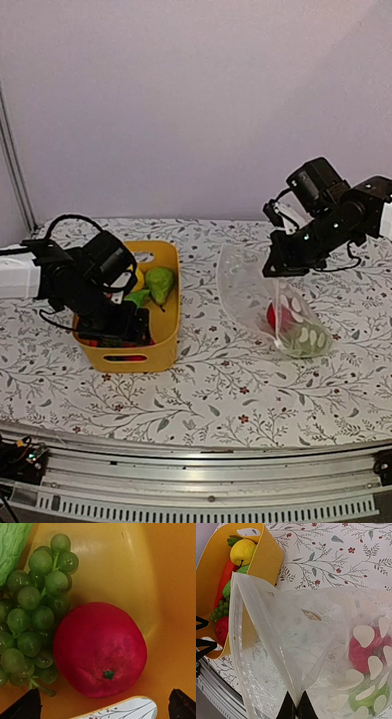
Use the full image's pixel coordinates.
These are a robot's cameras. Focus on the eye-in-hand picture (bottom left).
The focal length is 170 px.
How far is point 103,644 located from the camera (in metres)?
0.10

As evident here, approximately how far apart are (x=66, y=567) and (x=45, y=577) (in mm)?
21

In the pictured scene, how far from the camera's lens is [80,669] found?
10.5 centimetres

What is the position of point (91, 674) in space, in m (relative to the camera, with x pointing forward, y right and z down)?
(0.105, -0.004, 0.034)

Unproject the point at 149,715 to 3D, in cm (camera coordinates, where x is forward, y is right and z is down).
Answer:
(21.2, 7.3, 13.6)

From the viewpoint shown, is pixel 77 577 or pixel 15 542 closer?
pixel 15 542

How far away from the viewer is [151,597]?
0.17 meters

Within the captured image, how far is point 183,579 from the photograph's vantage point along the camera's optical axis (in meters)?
0.12

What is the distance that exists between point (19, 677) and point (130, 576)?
0.14 meters

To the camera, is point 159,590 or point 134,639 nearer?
point 134,639

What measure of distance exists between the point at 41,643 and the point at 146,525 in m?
0.14

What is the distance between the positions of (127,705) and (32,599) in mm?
172

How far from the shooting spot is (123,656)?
106mm

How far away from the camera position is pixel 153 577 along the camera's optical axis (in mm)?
161

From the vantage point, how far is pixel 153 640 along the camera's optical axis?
6.82 inches

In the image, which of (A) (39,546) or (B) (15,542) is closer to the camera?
(B) (15,542)

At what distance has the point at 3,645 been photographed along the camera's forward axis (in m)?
0.12
